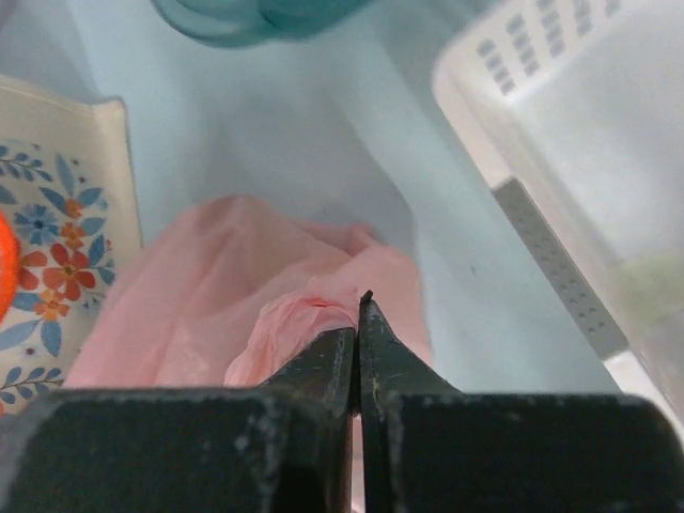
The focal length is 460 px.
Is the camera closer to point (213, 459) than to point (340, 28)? yes
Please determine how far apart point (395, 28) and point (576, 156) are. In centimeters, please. 14.6 cm
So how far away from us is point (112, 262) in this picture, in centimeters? 41.8 cm
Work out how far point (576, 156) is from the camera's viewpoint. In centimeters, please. 24.5 cm
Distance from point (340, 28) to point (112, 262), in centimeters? 28.0 cm
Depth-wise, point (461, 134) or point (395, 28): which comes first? point (461, 134)
